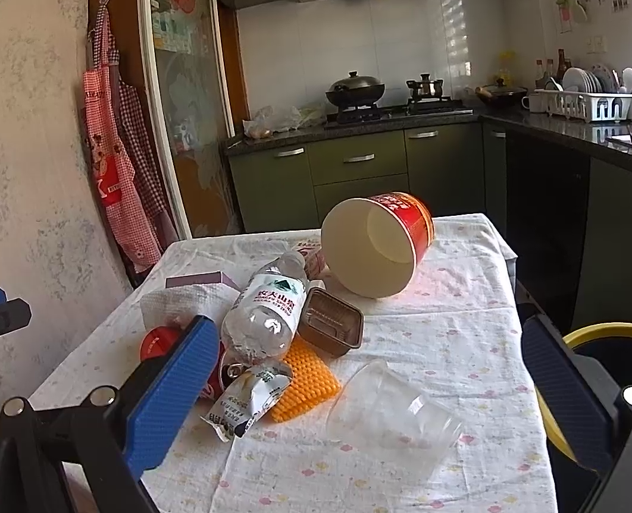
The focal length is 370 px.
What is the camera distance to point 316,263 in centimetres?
54.0

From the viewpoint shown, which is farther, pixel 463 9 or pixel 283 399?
pixel 463 9

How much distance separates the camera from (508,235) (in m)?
1.47

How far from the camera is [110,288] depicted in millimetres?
1218

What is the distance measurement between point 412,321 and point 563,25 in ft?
6.09

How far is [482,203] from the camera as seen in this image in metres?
1.70

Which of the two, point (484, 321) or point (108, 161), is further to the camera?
point (108, 161)

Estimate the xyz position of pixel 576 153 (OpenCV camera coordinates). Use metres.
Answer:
(0.739, -0.285, 0.824)

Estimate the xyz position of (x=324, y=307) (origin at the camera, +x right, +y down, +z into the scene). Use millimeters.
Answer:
(9, 58, 414)

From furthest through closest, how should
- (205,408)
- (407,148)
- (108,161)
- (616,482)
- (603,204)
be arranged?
(407,148) → (108,161) → (603,204) → (205,408) → (616,482)

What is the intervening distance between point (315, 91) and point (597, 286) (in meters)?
1.80

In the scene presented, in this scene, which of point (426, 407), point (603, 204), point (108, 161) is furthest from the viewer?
point (108, 161)

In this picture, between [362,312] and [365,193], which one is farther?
[365,193]

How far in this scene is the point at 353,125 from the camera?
5.413 ft

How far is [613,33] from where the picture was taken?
0.93 m

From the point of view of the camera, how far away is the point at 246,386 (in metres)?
0.32

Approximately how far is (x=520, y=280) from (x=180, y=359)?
1.61m

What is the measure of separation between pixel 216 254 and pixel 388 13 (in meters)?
1.89

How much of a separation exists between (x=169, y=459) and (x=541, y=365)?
32.3cm

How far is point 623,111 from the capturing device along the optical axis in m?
0.93

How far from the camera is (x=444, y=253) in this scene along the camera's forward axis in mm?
539

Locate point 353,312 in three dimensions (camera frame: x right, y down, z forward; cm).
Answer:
(4.2, 6.5, 41.3)

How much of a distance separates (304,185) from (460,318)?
1441 millimetres
